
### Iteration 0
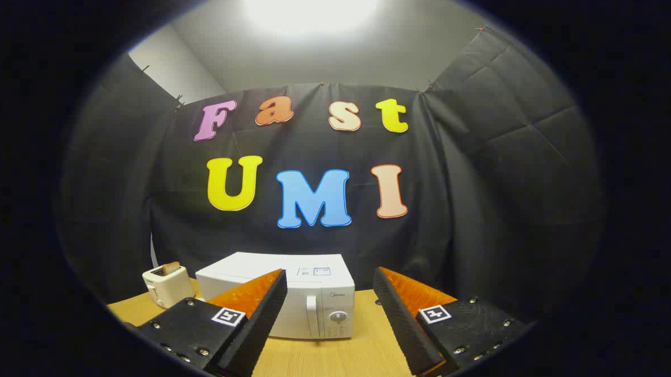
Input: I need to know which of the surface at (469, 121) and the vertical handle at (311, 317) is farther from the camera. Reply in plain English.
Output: The farther one is the surface at (469, 121).
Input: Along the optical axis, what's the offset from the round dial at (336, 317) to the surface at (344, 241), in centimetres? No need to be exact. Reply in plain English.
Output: Roughly 48 centimeters.
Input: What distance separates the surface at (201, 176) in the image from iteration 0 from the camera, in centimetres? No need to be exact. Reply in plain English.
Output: The depth is 79 centimeters.

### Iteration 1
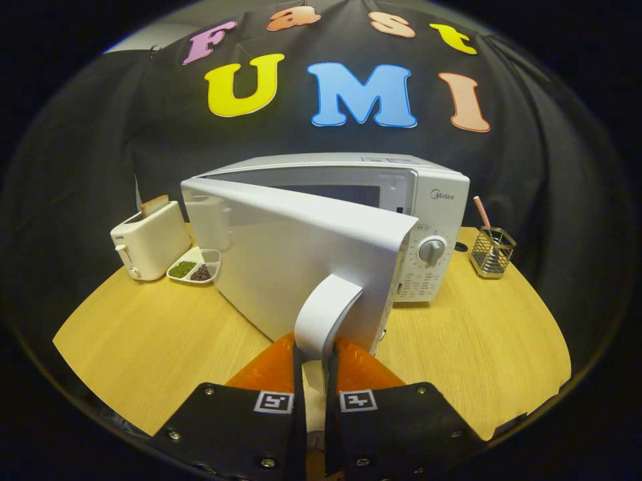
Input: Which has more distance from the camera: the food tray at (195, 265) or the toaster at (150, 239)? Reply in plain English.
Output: Looks like the food tray.

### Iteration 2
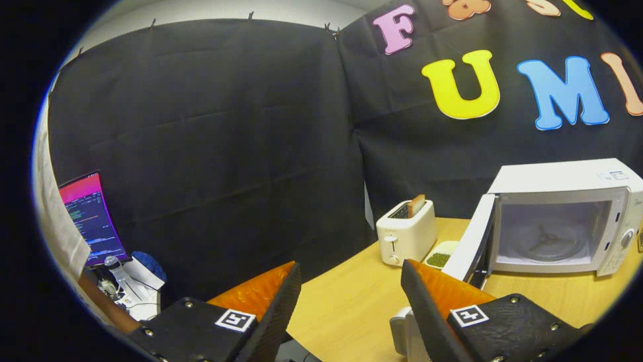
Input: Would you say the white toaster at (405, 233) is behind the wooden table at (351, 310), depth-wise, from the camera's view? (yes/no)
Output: yes
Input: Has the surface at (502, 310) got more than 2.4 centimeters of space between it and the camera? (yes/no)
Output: yes
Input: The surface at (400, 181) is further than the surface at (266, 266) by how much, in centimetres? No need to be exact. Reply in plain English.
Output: Around 13 centimeters, I think.
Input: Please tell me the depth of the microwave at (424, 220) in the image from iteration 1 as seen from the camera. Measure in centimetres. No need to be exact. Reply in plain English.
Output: Its depth is about 25 centimeters.

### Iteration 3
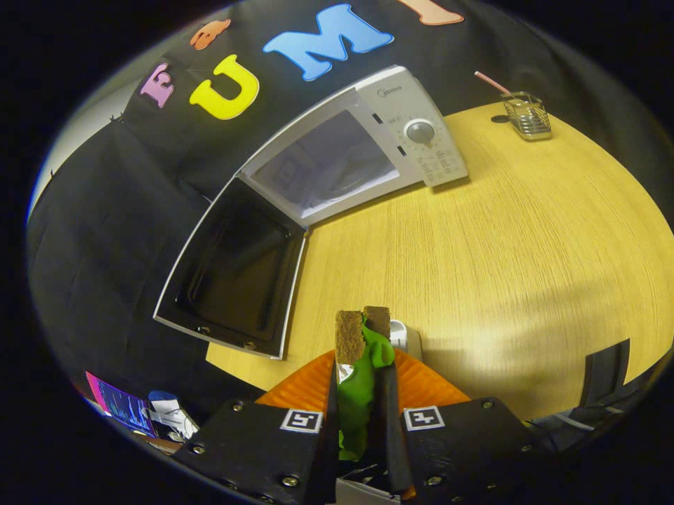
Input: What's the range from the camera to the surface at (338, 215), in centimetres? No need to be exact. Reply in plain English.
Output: Close to 52 centimeters.
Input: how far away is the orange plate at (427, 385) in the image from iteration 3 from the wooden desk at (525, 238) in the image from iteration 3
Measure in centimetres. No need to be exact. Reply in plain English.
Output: approx 26 centimeters
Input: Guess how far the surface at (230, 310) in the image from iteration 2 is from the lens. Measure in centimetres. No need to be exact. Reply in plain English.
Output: Roughly 7 centimeters.

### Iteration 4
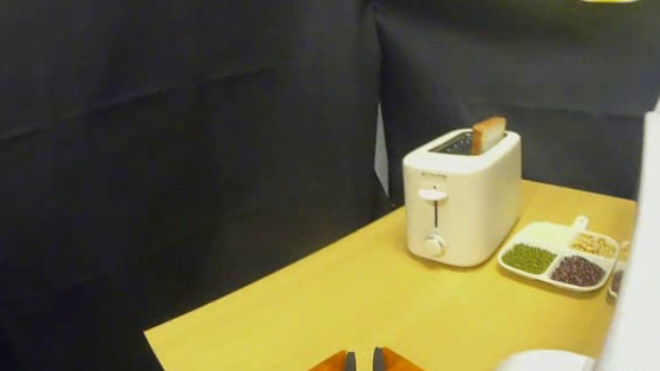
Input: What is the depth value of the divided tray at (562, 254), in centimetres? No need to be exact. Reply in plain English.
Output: Somewhere near 44 centimeters.

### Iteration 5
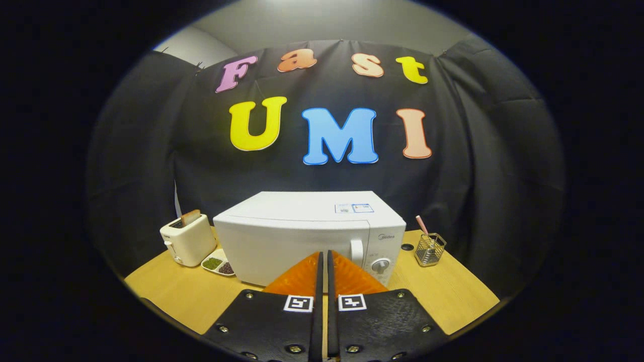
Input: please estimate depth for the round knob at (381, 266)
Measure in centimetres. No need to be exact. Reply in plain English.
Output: Estimated at 27 centimeters.
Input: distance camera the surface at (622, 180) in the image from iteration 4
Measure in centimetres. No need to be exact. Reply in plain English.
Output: Looks like 62 centimeters.
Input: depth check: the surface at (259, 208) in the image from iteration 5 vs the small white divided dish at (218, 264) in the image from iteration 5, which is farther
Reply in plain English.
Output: I'd go with the small white divided dish at (218, 264) in the image from iteration 5.
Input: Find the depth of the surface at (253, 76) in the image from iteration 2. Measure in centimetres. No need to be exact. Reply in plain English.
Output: 82 centimeters or so.
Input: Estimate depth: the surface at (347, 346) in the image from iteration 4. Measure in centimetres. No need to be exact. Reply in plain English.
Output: About 37 centimeters.
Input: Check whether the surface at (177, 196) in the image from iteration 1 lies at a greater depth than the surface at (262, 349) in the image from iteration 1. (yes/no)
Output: yes
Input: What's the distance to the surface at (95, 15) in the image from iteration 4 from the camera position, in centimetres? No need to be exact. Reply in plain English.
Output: 57 centimeters.
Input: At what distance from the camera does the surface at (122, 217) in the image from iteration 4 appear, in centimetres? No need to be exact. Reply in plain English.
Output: The surface at (122, 217) in the image from iteration 4 sits about 69 centimeters away.
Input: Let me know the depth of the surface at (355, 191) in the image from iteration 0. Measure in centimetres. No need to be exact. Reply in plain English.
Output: The camera is 84 centimeters from the surface at (355, 191) in the image from iteration 0.
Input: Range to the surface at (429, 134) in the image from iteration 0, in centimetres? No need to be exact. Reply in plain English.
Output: That's 87 centimeters.
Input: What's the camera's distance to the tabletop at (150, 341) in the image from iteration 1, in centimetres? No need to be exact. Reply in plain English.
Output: Around 25 centimeters.
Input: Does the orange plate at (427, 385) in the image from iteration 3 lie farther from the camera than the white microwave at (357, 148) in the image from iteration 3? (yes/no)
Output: no
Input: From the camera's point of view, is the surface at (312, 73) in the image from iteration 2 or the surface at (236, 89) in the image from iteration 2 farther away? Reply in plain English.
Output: The surface at (312, 73) in the image from iteration 2 is the more distant one.
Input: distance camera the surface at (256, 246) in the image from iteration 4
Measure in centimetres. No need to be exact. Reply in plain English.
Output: About 87 centimeters.
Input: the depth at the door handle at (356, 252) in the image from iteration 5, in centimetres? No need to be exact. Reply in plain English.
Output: Roughly 24 centimeters.
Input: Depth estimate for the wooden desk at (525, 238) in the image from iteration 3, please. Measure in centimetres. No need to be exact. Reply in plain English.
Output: Looks like 22 centimeters.
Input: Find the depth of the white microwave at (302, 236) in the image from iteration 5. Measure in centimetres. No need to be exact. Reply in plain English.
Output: Close to 26 centimeters.
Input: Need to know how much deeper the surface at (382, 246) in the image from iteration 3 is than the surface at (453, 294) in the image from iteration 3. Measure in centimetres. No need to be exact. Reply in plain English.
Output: It's 13 centimeters farther away.
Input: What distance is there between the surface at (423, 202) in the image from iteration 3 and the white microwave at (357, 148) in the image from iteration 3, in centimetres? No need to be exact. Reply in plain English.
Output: About 16 centimeters apart.
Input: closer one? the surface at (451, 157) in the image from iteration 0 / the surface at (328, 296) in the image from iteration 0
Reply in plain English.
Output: The closer one is the surface at (328, 296) in the image from iteration 0.
